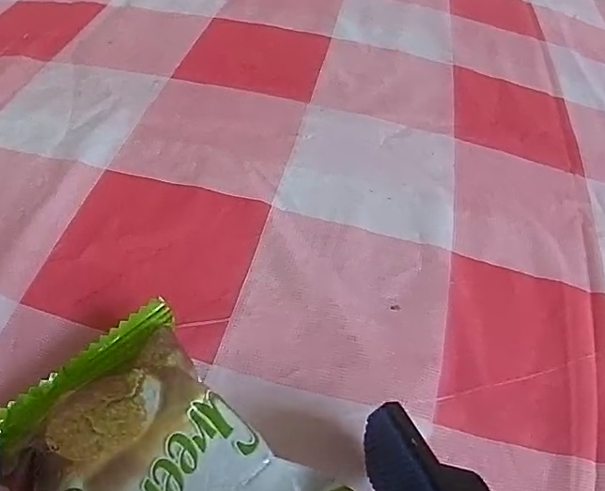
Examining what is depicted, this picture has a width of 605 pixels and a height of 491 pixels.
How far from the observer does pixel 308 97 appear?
213 millimetres

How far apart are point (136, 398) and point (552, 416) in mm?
105

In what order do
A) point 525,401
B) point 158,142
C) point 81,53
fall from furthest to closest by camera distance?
point 81,53
point 158,142
point 525,401

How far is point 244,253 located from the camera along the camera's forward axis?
160mm

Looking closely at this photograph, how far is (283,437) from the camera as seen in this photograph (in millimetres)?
126

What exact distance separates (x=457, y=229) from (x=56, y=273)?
0.120 meters

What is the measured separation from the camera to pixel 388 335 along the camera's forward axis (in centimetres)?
14.8

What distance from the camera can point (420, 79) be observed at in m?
0.232

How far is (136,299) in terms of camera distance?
0.477 feet

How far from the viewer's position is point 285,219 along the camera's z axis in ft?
0.558

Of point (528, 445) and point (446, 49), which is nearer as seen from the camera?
point (528, 445)

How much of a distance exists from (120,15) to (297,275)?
0.169 m

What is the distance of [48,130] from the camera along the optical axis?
0.187m

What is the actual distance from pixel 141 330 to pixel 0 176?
94mm

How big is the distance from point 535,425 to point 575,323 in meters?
0.038

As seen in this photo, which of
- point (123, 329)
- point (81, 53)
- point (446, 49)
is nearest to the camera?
point (123, 329)

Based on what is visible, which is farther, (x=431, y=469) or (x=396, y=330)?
(x=396, y=330)

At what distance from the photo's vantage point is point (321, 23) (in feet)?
0.837

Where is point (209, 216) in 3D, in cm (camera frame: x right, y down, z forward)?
(-2.7, -0.9, 16.8)

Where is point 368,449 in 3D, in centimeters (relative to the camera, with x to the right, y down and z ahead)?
(1.5, 4.2, 11.4)

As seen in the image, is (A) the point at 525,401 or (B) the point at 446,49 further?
(B) the point at 446,49

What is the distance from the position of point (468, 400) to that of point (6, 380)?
0.115 metres

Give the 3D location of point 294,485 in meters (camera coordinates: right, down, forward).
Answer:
(0.000, 0.041, 0.094)
